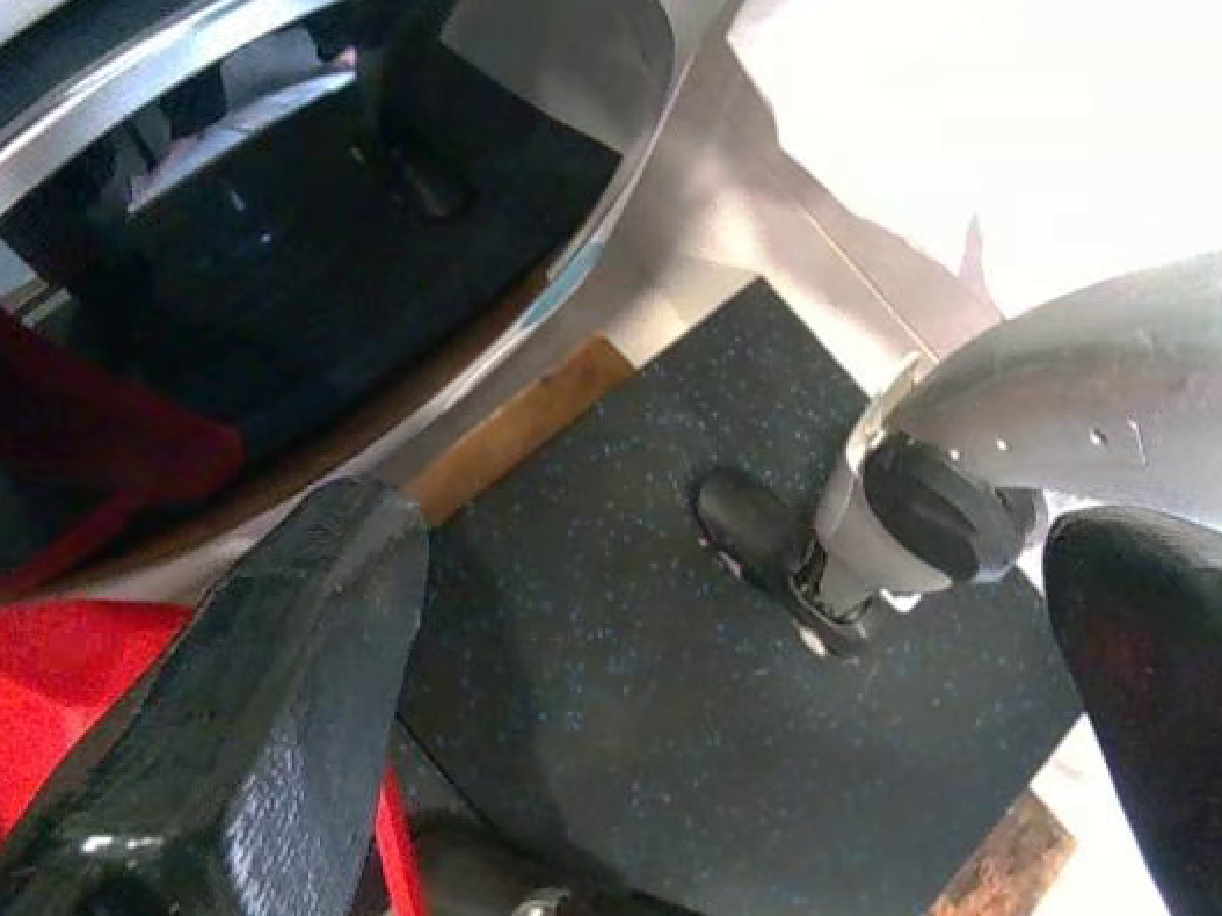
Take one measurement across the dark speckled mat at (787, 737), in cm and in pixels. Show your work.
True span ≈ 47.2 cm
Edge pixels: (538, 452), (932, 903)
Span in the image = sqrt((932 - 538)^2 + (903 - 452)^2) = 599 px
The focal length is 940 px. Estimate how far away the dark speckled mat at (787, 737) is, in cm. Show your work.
Distance = focal length * true span / span in the image = 940 * 47.2 / 599 = 74.1 cm
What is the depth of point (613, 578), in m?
0.743
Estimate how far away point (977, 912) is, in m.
0.806
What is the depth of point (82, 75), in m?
0.211
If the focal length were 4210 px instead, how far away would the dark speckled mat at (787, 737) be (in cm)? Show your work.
Distance = focal length * true span / span in the image = 4210 * 47.2 / 599 = 331.7 cm
